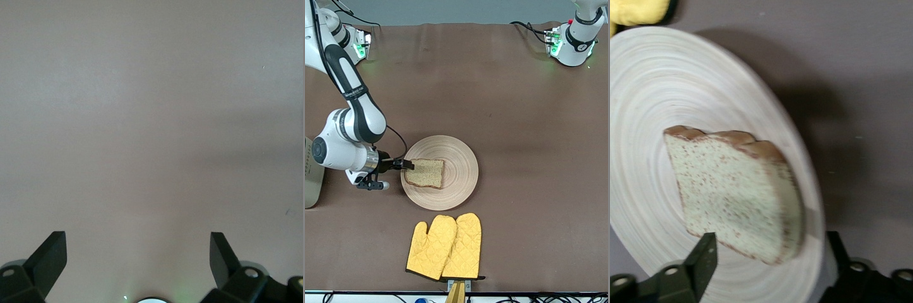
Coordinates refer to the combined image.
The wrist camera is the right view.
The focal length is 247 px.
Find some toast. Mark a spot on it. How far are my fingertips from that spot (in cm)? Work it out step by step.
Where the fingertips would meet: at (770, 241), depth: about 16.4 cm
Toast: at (732, 189), depth: about 20.4 cm
Ahead = object depth - fingertip depth = 20.4 - 16.4 = 4.0 cm
Right of the fingertips: about -3.4 cm
Down from the fingertips: about -2.8 cm
Distance = sqrt(ahead^2 + right^2 + down^2) = sqrt(4.0^2 + (-3.4)^2 + (-2.8)^2) = 5.9 cm
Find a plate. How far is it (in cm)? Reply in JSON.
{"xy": [633, 94], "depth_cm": 24.0}
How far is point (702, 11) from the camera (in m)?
0.215
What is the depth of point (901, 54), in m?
0.156
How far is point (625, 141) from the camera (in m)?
0.275
